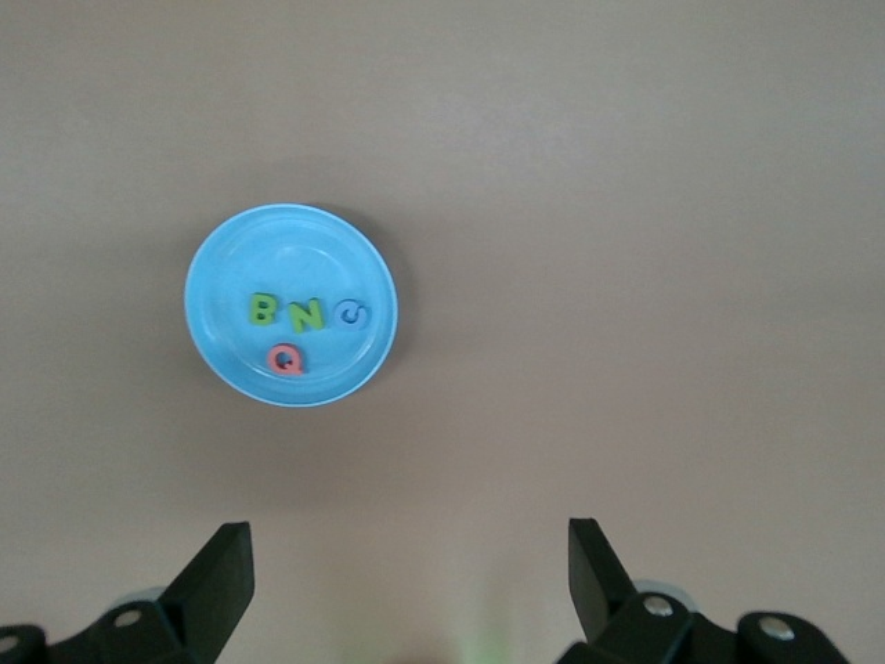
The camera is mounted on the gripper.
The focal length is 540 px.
<question>What's the lateral misalignment of the green letter at column 299, row 317 relative to the jaws?
1: 5.0 inches to the left 2: 5.0 inches to the right</question>
<answer>1</answer>
<question>Question for the scene: gripper goes 9 inches ahead in its facing direction — is the green letter at column 299, row 317 still beyond it?
1: No 2: Yes</question>
<answer>2</answer>
